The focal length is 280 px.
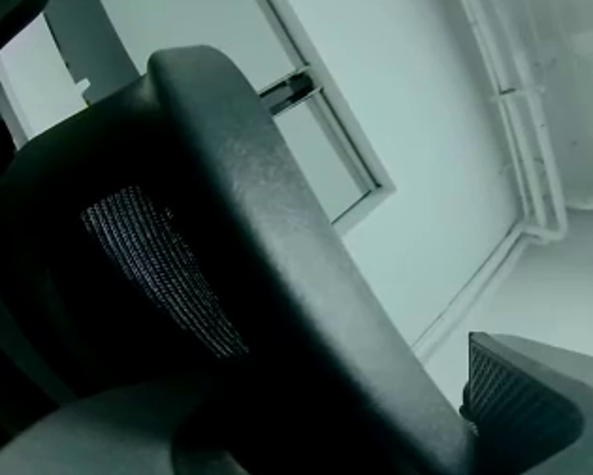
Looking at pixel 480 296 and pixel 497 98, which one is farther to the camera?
pixel 480 296

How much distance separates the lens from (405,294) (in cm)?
173.0

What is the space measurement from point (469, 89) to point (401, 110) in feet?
2.11

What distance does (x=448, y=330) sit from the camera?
188.3 centimetres

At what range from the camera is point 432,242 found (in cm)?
170.0

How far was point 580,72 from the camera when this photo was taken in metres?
1.16

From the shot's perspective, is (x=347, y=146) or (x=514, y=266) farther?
(x=514, y=266)

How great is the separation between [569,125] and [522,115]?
806mm

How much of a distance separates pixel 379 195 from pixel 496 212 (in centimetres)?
108.3

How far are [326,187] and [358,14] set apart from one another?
98.2 cm

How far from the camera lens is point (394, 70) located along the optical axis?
1.36 m

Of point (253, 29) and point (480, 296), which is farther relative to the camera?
point (480, 296)

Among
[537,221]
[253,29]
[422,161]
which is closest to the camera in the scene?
[253,29]

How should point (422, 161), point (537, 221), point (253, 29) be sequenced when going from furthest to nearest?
1. point (537, 221)
2. point (422, 161)
3. point (253, 29)

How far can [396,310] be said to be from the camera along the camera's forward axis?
173.4 cm

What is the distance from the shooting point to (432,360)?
6.110 feet

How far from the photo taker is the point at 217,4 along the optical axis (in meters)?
1.20

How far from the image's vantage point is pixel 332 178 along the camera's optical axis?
1.62m

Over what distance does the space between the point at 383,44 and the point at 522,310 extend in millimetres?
2119

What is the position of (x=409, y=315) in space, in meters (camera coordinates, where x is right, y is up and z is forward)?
(0.715, -0.540, 1.781)

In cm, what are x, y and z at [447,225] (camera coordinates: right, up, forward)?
(98.4, 6.4, 171.1)

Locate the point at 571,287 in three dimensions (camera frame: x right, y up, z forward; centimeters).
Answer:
(199.6, -47.1, 148.8)

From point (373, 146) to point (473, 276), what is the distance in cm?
133.4
